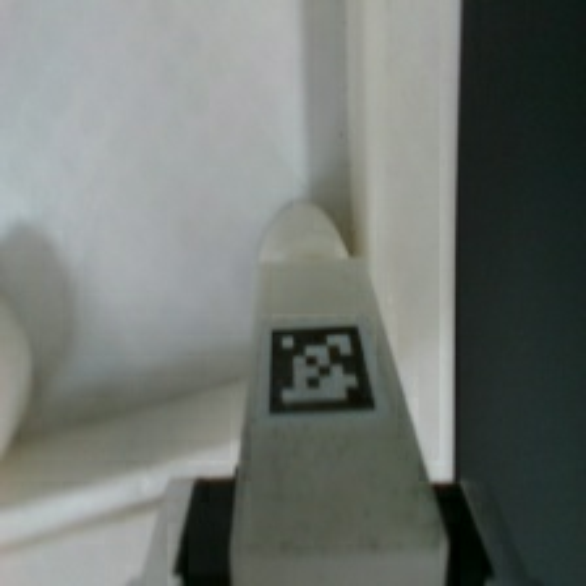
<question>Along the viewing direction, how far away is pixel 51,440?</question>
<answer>15.4 cm</answer>
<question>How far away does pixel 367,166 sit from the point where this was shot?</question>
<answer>12.1 cm</answer>
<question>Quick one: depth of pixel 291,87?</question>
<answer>14.1 cm</answer>
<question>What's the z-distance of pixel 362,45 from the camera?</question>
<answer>11.7 cm</answer>
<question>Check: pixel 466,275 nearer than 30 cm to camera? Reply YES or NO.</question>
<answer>YES</answer>
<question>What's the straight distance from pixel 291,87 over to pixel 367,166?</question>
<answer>3.5 cm</answer>
